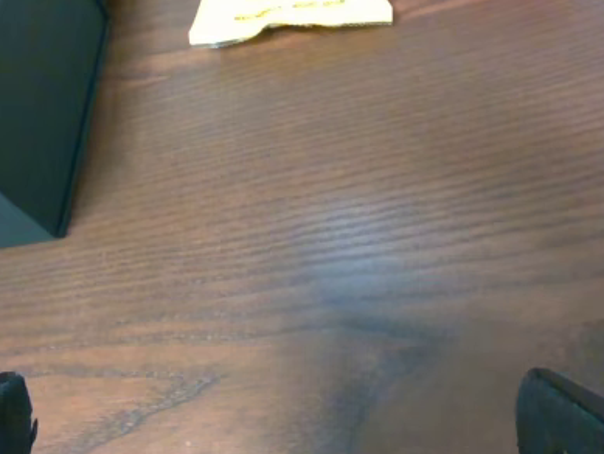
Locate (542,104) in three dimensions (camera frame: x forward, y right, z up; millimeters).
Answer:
(233, 107, 55)

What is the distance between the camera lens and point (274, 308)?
0.677 feet

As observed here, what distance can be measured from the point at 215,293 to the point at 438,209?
0.331 feet

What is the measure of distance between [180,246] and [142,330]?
0.04m

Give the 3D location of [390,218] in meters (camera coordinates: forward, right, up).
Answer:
(0.218, 0.037, 0.004)

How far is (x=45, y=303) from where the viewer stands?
228 millimetres

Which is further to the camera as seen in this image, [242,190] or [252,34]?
[252,34]

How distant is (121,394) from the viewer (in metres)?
0.20

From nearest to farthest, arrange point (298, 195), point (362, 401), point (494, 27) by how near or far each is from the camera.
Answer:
point (362, 401), point (298, 195), point (494, 27)

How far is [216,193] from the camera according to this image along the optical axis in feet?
0.80

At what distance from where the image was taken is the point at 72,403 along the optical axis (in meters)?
0.20

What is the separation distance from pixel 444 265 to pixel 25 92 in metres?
0.21

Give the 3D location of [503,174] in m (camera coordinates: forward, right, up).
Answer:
(0.218, 0.084, 0.022)

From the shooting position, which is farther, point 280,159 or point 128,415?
point 280,159

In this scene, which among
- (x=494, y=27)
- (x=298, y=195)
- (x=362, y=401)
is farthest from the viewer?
(x=494, y=27)

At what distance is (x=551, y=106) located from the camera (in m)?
0.23

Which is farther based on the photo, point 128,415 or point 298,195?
point 298,195

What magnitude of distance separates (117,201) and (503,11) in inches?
8.71

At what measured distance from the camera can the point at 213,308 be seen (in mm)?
211

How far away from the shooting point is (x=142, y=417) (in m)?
0.19

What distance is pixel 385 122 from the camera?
9.62 inches

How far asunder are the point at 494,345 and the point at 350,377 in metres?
0.05

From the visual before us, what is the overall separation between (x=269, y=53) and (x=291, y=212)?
0.11 meters
